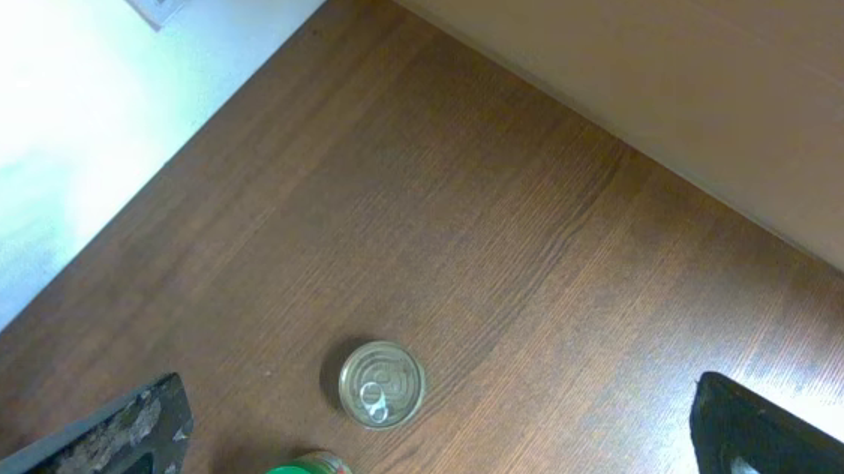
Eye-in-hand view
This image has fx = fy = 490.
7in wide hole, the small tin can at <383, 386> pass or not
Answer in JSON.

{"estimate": true}

